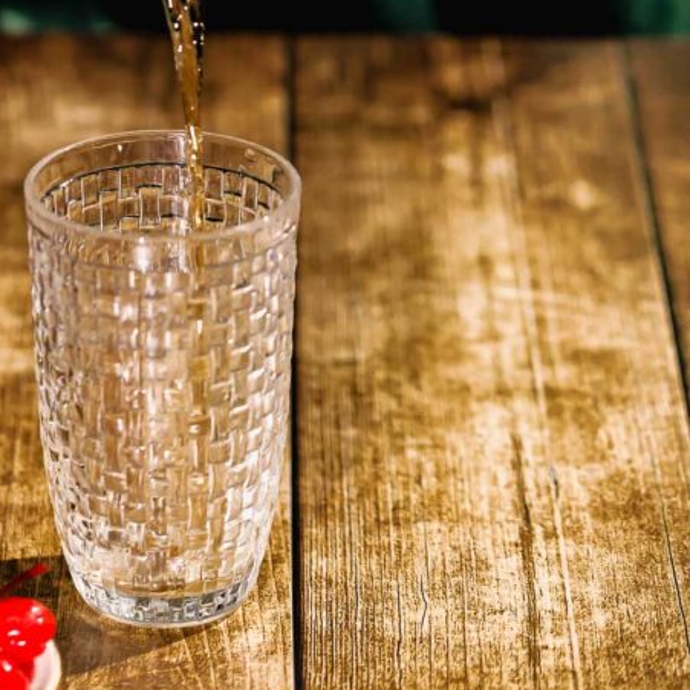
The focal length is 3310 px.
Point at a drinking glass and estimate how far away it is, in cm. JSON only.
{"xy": [162, 366], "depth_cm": 90.0}
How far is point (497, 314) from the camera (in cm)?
112.8
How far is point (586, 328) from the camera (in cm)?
111.7
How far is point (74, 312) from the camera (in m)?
0.900
